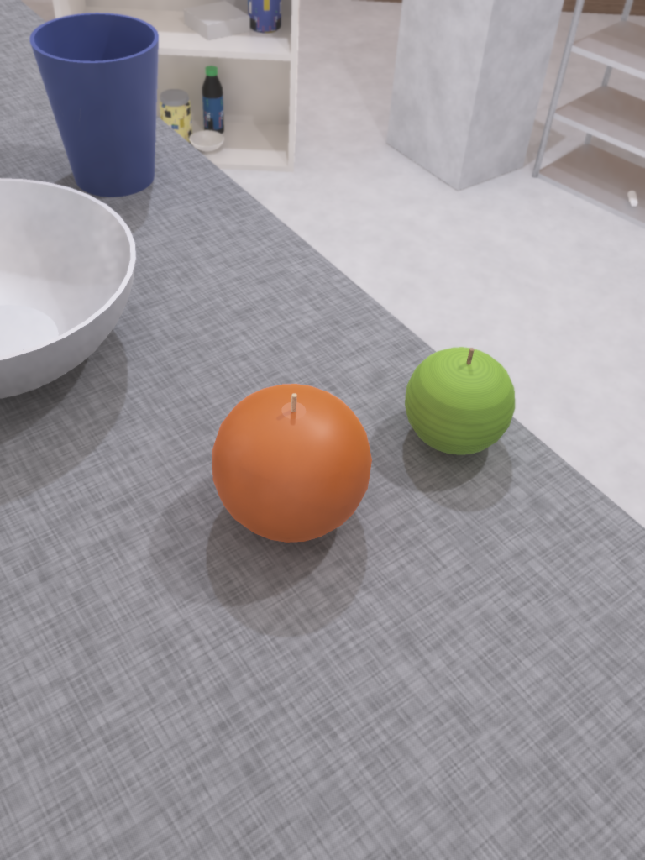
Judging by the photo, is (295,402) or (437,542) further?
(437,542)

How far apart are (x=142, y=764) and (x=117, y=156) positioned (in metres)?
0.452

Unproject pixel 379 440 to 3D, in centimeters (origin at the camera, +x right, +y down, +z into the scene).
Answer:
(3.3, 0.6, 48.6)

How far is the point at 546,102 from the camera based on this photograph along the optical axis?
2410 mm

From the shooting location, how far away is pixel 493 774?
35.4 centimetres

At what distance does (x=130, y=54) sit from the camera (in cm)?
63.8

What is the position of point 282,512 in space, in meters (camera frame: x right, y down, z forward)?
(-0.019, 0.039, 0.387)

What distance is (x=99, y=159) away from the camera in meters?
0.625

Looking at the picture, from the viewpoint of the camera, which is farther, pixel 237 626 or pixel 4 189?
pixel 4 189

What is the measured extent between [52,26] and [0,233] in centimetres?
17.6

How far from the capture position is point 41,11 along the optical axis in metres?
2.684

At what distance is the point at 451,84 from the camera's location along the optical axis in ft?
6.254

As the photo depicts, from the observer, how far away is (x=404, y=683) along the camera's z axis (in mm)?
381

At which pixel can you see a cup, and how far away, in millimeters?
(102, 97), 585 millimeters

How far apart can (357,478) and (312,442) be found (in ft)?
0.099

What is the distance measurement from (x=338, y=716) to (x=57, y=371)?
0.240 meters

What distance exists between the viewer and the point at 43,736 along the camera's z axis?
13.97 inches

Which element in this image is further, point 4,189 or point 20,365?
point 4,189
